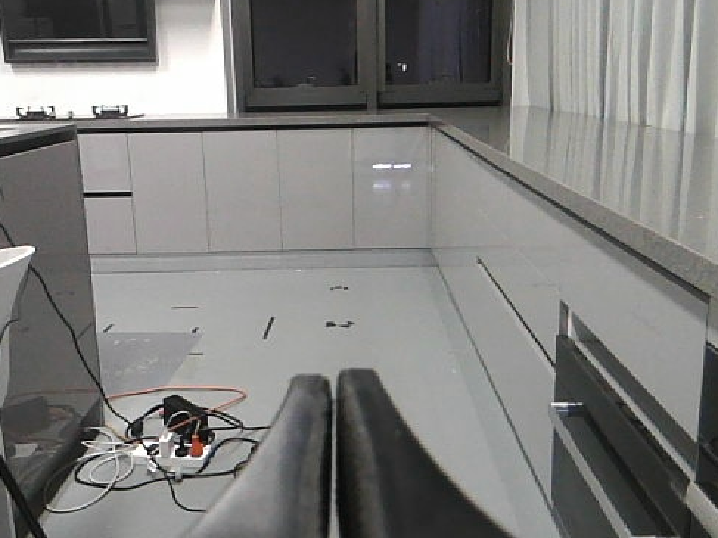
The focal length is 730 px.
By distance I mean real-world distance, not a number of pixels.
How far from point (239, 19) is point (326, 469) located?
4.619m

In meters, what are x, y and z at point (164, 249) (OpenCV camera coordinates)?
(-1.088, -0.108, 4.040)

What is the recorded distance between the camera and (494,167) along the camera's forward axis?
6.782 ft

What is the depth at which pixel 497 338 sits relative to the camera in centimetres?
220.3

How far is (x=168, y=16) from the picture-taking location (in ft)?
13.690

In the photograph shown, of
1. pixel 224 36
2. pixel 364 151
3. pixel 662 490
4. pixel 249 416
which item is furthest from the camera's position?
pixel 224 36

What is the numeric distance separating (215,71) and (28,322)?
9.314 ft

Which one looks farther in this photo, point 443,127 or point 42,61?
point 42,61

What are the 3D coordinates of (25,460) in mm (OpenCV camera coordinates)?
(-812, 466, 1785)

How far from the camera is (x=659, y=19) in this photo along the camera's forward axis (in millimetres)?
2454

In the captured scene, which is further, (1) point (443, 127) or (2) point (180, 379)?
(1) point (443, 127)

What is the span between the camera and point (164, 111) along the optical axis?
433.0 cm

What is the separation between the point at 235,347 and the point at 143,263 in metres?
1.417

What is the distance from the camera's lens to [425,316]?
10.504ft

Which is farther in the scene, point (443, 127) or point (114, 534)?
point (443, 127)

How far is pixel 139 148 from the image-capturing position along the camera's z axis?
3.882 metres

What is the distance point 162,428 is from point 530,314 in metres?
1.161

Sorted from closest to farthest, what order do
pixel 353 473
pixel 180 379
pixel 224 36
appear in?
pixel 353 473 < pixel 180 379 < pixel 224 36

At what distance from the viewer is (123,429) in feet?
7.370

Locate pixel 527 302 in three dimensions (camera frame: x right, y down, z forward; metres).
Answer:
(0.401, 0.080, 1.769)

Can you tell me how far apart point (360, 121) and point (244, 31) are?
116.7cm

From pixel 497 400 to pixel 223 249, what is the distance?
2.085 meters

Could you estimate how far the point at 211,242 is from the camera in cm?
401.7
